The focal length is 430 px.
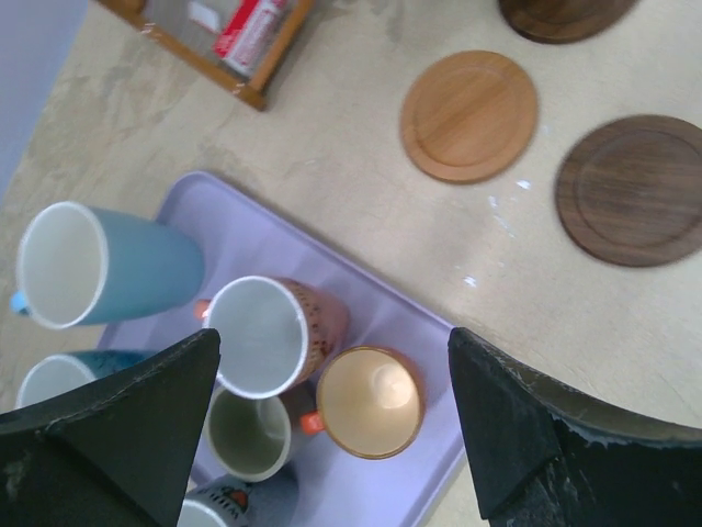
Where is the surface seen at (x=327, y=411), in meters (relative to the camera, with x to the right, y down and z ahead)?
(-0.017, 0.086, 0.256)

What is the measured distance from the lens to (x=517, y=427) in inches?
3.56

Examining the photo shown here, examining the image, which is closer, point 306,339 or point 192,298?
point 306,339

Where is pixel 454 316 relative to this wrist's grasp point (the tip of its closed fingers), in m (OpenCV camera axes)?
(0.074, 0.008, 0.139)

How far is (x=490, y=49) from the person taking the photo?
28.8 cm

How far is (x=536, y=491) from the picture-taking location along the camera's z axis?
0.081 metres

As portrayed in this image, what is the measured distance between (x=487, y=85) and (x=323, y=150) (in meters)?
0.126

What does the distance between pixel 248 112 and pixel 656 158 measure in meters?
0.295

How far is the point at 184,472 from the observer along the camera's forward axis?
4.66 inches

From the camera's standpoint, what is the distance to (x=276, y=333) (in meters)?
0.298

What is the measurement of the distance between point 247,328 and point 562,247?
0.205m

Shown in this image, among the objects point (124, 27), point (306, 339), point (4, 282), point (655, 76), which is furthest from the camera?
point (4, 282)

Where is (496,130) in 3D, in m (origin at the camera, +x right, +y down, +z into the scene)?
(0.091, -0.090, 0.278)

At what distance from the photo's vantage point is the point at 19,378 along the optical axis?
444 millimetres

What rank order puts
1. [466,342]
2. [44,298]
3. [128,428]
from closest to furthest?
[128,428] → [466,342] → [44,298]

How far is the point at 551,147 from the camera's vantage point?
0.888 feet

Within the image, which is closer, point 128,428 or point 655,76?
point 128,428

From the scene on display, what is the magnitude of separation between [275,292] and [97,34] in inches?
14.51

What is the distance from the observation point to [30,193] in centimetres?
45.4

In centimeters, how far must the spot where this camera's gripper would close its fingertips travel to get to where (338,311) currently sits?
13.5

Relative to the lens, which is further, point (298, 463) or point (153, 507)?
point (298, 463)

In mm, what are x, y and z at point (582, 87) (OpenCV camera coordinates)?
(143, -113, 266)

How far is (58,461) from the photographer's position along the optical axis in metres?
0.067

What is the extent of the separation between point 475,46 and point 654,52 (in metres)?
0.106

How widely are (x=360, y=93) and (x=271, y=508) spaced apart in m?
0.297

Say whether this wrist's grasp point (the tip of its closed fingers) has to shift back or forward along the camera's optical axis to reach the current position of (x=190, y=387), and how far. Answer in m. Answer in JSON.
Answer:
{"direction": "back", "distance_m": 0.026}

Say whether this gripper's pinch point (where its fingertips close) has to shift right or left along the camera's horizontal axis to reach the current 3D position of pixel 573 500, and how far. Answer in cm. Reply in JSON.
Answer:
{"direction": "right", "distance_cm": 4.3}
